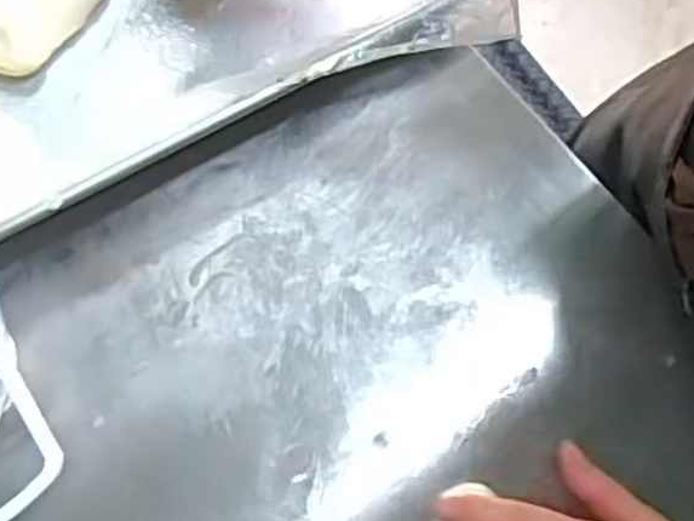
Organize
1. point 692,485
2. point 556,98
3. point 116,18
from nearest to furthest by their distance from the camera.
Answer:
point 692,485, point 116,18, point 556,98

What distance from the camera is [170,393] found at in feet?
1.59

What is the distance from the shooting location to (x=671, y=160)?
0.45 m

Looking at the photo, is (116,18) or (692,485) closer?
(692,485)

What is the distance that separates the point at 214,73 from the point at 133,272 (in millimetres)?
131

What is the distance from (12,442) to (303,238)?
0.19 m

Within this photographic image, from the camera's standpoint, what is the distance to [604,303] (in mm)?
489

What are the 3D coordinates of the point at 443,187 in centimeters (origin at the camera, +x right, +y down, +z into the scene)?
(5.7, -4.3, 49.9)

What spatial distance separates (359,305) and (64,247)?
17.7 centimetres

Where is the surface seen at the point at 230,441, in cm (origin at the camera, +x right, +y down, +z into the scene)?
(-6.4, 9.9, 48.0)

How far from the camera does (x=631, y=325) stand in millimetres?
485

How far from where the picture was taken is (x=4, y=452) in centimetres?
45.2

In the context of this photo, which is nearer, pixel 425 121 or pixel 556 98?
pixel 425 121

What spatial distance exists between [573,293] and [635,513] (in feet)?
0.41

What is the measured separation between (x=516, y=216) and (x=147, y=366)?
0.23 meters

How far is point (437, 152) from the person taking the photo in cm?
50.4

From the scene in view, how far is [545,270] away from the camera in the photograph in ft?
1.61

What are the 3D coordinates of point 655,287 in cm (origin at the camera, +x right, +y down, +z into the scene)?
(17.8, 1.6, 49.1)

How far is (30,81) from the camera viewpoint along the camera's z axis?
529 millimetres

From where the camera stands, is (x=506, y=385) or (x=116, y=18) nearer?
(x=506, y=385)

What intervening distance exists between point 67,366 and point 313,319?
0.459ft

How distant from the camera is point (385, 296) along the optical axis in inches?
19.39

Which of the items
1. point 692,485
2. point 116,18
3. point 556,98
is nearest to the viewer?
point 692,485
